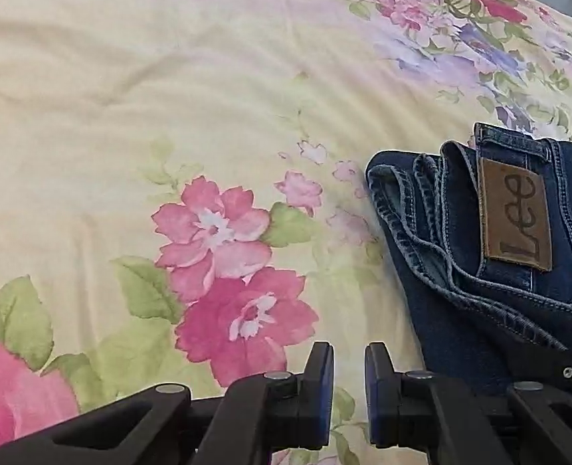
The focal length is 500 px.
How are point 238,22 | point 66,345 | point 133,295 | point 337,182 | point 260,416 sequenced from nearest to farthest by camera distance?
point 260,416 < point 66,345 < point 133,295 < point 337,182 < point 238,22

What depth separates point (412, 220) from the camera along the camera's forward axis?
0.990 feet

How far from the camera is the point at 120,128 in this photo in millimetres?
311

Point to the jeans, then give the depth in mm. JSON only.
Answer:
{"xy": [539, 251], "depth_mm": 281}

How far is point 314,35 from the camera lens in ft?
1.47

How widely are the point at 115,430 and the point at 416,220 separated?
0.823 ft

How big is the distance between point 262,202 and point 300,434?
0.723 ft

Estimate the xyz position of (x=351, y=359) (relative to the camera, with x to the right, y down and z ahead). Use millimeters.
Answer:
(33, 66, 251)

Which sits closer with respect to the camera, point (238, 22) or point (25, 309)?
point (25, 309)

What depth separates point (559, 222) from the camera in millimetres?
296

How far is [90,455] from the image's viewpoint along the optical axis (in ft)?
0.22

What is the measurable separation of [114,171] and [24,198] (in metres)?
0.06

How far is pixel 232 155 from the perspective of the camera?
0.33 metres

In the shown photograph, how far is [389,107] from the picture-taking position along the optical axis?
1.334ft

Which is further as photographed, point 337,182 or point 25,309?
point 337,182

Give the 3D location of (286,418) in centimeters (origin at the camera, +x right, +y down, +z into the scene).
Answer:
(-0.1, 3.8, 9.6)

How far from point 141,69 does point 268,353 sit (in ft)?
0.77

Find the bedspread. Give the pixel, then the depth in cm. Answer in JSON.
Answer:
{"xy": [87, 92], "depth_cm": 32.2}

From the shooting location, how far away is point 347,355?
0.828 ft
